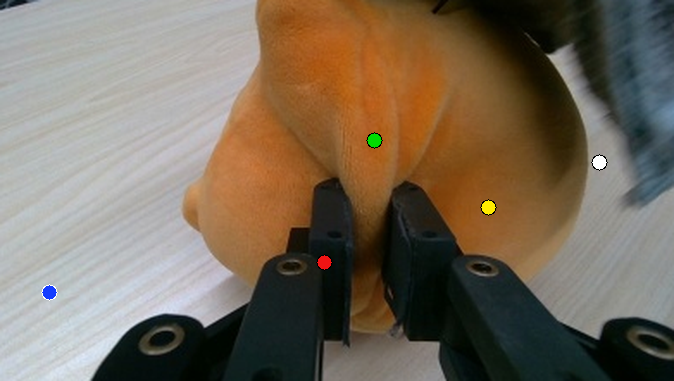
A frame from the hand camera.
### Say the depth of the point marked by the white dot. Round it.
9 in

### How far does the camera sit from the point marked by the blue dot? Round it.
7 in

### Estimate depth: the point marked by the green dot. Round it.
4 in

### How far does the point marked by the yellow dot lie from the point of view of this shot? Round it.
4 in

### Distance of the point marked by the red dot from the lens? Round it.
3 in

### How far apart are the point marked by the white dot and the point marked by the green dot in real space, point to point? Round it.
9 in

